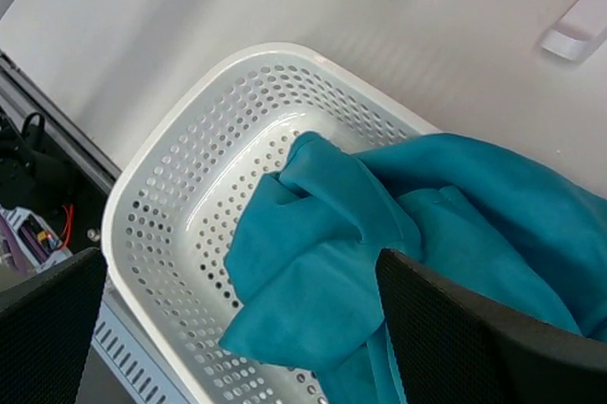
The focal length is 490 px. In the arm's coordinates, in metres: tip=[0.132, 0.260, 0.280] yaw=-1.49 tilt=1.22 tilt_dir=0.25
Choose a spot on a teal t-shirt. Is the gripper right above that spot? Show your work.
Teal t-shirt: at (365, 257)
Spot straight below the gripper: (390, 308)
Offset right in the picture ≈ 0.001 m
Offset up in the picture ≈ 0.026 m
Picture right, in the arm's axes = (cos(yaw), sin(yaw)) = (cos(-1.49), sin(-1.49)) = (0.081, -0.997)
Picture up, in the arm's axes = (-sin(yaw), cos(yaw)) = (0.997, 0.081)
Move = offset right × picture right + offset up × picture up = 0.001 × (0.081, -0.997) + 0.026 × (0.997, 0.081) = (0.026, 0.001) m
Target = tip + move = (0.132, 0.260) + (0.026, 0.001) = (0.158, 0.261) m
Length of the move = √(0.026² + 0.001²) = 0.026 m
Lined up (within 0.02 m)? 0.026 ≥ 0.02, so no
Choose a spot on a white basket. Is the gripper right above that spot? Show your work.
White basket: at (204, 134)
Spot straight below the gripper: (390, 308)
Offset right in the picture ≈ -0.136 m
Offset up in the picture ≈ 0.151 m
Picture right, in the arm's axes = (cos(yaw), sin(yaw)) = (cos(-1.49), sin(-1.49)) = (0.081, -0.997)
Picture up, in the arm's axes = (-sin(yaw), cos(yaw)) = (0.997, 0.081)
Move = offset right × picture right + offset up × picture up = -0.136 × (0.081, -0.997) + 0.151 × (0.997, 0.081) = (0.140, 0.148) m
Target = tip + move = (0.132, 0.260) + (0.140, 0.148) = (0.272, 0.408) m
Length of the move = √(0.140² + 0.148²) = 0.204 m
Lined up (within 0.02 m)? 0.204 ≥ 0.02, so no
